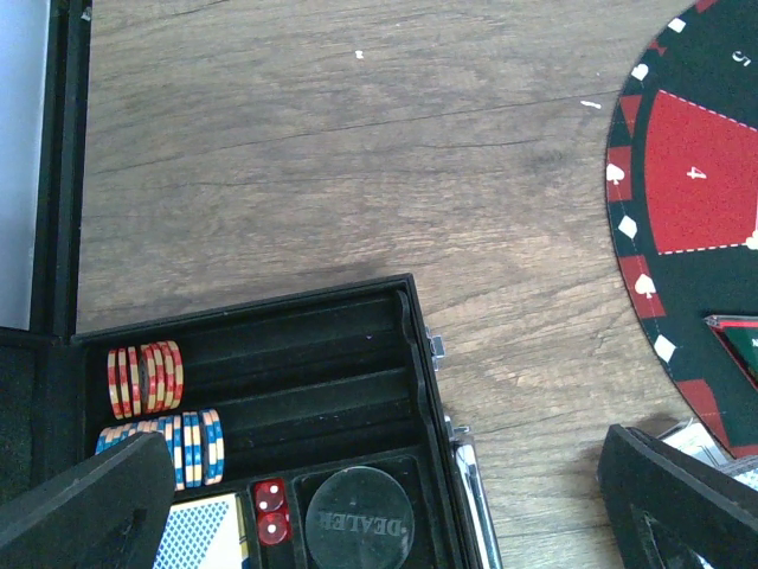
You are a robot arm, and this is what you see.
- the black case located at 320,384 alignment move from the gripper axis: 37mm left, 92mm down
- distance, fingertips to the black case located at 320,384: 179mm
